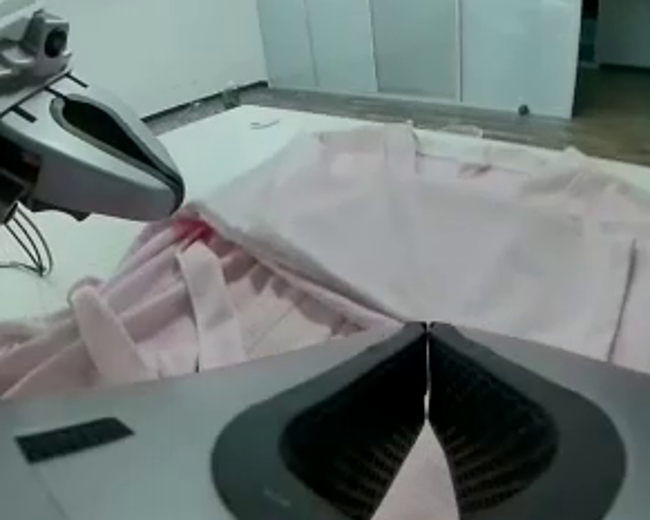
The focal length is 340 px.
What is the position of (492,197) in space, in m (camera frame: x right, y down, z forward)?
(0.131, -0.046, 0.240)

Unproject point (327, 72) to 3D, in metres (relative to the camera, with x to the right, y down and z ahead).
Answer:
(-0.077, -2.322, 3.851)

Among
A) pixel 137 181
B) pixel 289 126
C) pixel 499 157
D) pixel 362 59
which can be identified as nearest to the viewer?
pixel 137 181

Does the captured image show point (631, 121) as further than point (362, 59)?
No

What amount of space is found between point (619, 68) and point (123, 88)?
7.112 m

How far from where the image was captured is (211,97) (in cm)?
450.7

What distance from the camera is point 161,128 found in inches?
148.61

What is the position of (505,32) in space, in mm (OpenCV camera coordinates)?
(1462, -1907, 2098)

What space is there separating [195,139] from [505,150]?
0.518 metres

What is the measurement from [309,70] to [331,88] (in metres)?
0.455

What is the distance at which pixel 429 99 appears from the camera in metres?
3.051

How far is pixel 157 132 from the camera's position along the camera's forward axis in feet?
11.916

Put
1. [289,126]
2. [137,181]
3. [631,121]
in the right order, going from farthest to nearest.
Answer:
[631,121], [289,126], [137,181]

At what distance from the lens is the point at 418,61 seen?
9.419 feet

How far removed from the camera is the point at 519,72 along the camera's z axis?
7.326 ft

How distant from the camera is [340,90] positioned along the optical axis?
3863 mm

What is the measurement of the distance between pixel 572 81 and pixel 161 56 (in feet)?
15.787

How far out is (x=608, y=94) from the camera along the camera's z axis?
2.434 m

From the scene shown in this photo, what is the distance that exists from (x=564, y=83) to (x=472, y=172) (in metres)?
2.814

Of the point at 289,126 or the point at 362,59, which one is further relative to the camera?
the point at 362,59

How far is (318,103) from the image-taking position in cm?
361.8

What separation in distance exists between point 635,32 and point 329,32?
4.573m
